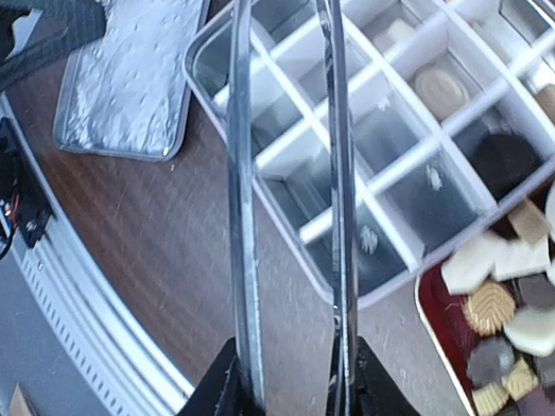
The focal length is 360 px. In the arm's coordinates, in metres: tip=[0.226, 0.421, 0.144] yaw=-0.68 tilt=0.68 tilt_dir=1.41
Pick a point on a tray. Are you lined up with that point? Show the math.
Tray: at (423, 196)
Going straight down, the gripper lands at: (373, 280)
Offset right in the image: about 0.031 m
Offset up in the image: about 0.049 m
Image right, in the arm's axes = (cos(yaw), sin(yaw)) = (cos(-0.68), sin(-0.68)) = (0.778, -0.629)
Image up, in the arm's axes = (-sin(yaw), cos(yaw)) = (0.629, 0.778)
Move = offset right * image right + offset up * image up = 0.031 * (0.778, -0.629) + 0.049 * (0.629, 0.778) = (0.055, 0.019) m
Goal = tip + move = (0.226, 0.421) + (0.055, 0.019) = (0.281, 0.440) m
Distance to move = sqrt(0.055^2 + 0.019^2) = 0.058 m
Lined up (within 0.02 m)? 0.058 >= 0.02, so no
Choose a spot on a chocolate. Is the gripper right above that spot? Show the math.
Chocolate: at (491, 359)
Going straight down, the gripper lands at: (373, 280)
Offset right in the image: about 0.073 m
Offset up in the image: about -0.047 m
Image right, in the arm's axes = (cos(yaw), sin(yaw)) = (cos(-0.68), sin(-0.68)) = (0.778, -0.629)
Image up, in the arm's axes = (-sin(yaw), cos(yaw)) = (0.629, 0.778)
Move = offset right * image right + offset up * image up = 0.073 * (0.778, -0.629) + (-0.047) * (0.629, 0.778) = (0.027, -0.082) m
Goal = tip + move = (0.226, 0.421) + (0.027, -0.082) = (0.253, 0.339) m
Distance to move = sqrt(0.027^2 + (-0.082)^2) = 0.086 m
Lined up (within 0.02 m)? 0.086 >= 0.02, so no
